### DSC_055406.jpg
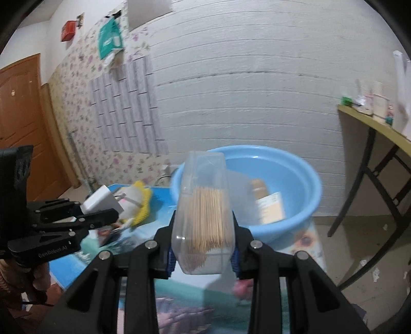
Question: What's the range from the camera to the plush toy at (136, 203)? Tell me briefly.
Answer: Estimated at 0.295 metres.

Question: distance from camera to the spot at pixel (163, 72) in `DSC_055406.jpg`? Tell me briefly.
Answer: 0.649 metres.

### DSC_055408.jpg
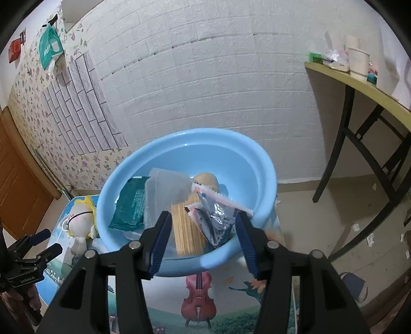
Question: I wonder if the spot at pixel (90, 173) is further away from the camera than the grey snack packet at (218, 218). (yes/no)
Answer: Yes

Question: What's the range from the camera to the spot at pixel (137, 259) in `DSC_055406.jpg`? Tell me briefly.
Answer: Estimated at 0.063 metres.

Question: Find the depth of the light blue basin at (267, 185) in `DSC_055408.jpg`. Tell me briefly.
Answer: Maybe 0.161 metres.

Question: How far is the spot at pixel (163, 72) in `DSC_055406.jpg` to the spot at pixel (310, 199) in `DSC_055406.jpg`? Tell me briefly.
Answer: Around 0.794 metres.

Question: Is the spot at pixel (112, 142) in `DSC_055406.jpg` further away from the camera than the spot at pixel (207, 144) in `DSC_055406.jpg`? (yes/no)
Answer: Yes

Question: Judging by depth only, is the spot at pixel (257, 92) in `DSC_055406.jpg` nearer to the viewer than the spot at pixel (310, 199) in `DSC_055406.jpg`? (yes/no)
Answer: No

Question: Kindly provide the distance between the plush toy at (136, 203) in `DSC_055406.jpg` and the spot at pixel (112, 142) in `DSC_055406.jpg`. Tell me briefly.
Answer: roughly 0.961 metres

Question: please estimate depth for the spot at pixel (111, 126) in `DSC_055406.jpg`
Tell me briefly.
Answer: About 0.941 metres from the camera.

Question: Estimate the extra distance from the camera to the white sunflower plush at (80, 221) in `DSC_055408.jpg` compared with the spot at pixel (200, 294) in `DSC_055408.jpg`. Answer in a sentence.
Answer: That's about 0.068 metres.

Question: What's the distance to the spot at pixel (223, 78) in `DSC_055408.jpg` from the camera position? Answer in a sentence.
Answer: It's about 0.513 metres away.

